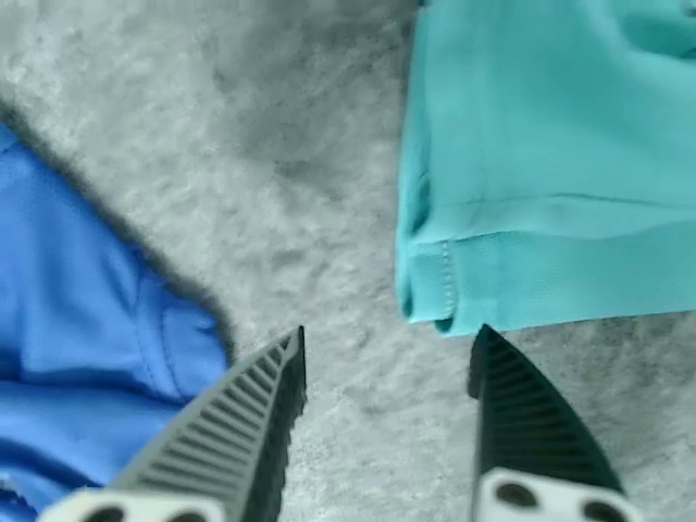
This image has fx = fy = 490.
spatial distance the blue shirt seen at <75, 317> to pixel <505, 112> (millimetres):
141
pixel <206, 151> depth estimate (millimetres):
148
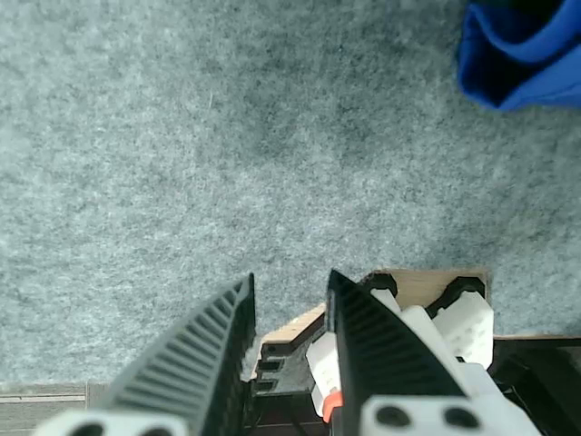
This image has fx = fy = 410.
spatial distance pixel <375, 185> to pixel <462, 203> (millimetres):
46
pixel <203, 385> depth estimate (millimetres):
86
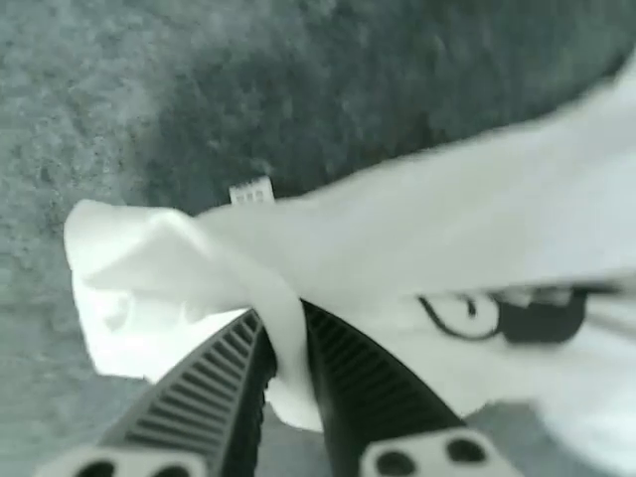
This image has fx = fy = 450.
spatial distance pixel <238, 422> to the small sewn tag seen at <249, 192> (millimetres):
93
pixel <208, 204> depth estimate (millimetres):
164
